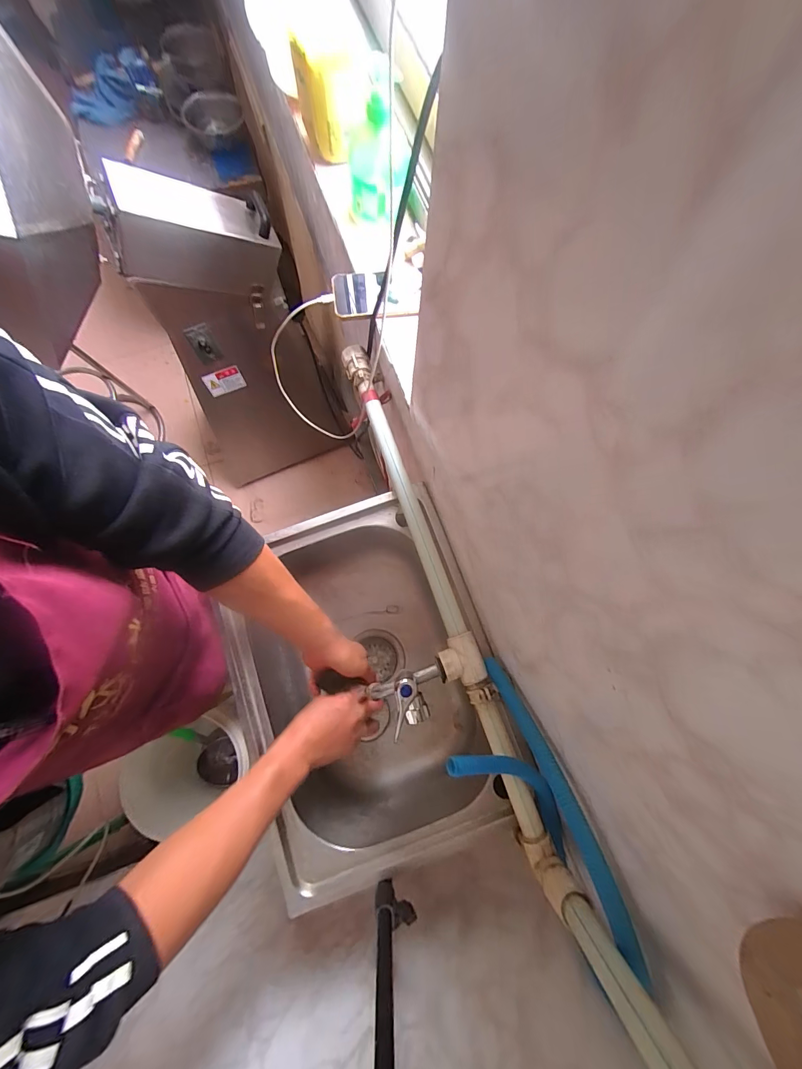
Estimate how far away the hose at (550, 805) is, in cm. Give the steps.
Opposite edges: (487, 658), (650, 990)
True size ≈ 37.4 cm
Size in pixels = sqrt((650 - 487)^2 + (990 - 658)^2) = 370 px
Focal length ≈ 380 px
Distance = focal length * true size / size in pixels = 380 * 37.4 / 370 = 38.4 cm
